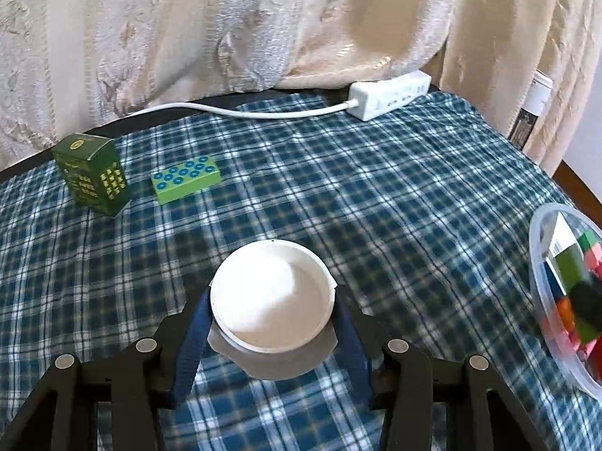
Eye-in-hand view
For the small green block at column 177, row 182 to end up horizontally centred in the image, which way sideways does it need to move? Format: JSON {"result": "right"}
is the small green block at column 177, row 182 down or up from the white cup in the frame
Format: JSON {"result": "up"}
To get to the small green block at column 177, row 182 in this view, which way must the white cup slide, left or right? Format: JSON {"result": "left"}
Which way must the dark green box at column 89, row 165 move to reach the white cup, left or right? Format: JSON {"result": "right"}
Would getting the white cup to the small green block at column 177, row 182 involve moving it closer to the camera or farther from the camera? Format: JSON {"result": "farther"}
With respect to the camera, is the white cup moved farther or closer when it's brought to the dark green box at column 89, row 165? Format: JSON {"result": "farther"}
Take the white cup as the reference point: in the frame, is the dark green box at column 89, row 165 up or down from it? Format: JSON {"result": "up"}
